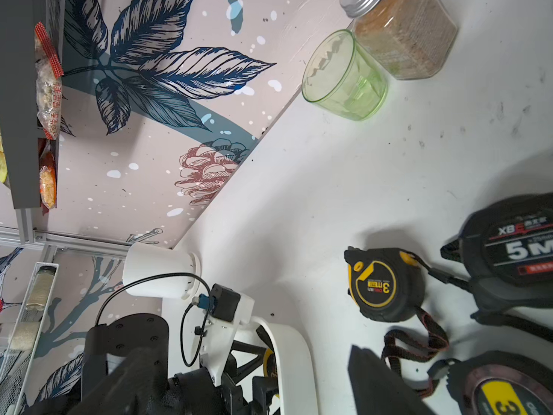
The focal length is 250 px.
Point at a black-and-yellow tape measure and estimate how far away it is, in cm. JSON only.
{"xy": [387, 290], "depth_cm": 22.3}
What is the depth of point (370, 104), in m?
0.29
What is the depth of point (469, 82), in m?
0.23
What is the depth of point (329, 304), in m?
0.31
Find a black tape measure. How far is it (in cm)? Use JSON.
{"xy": [517, 401], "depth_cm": 14.7}
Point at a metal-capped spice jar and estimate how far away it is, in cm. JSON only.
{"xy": [404, 28], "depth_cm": 21.7}
